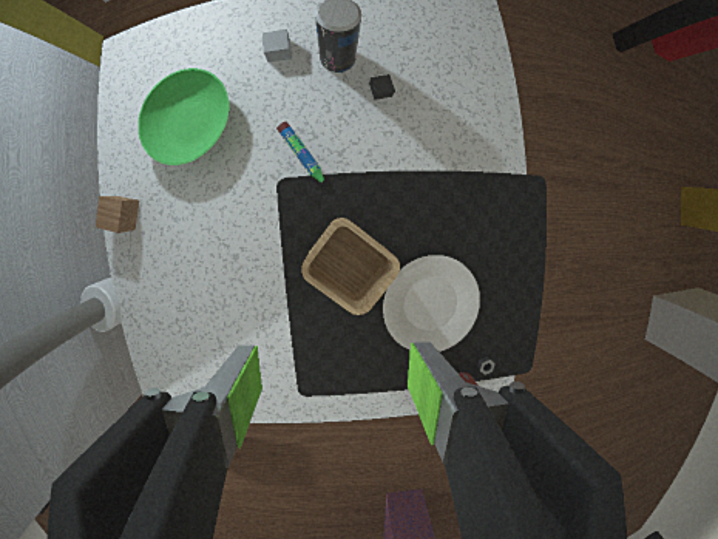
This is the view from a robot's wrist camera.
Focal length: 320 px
From the lens, the block at (x=382, y=87) is about sixteen inches away.
From the lens, the spot at (x=615, y=328) is about sixty-four inches away.
From the bowl at (x=182, y=116) to the nut at (x=488, y=368) it is twenty-six inches.
The distance of the cube at (x=277, y=45) from the bin at (x=349, y=266) is about fourteen inches.
The distance from the camera to the plate at (x=431, y=303) comes out to twenty inches.
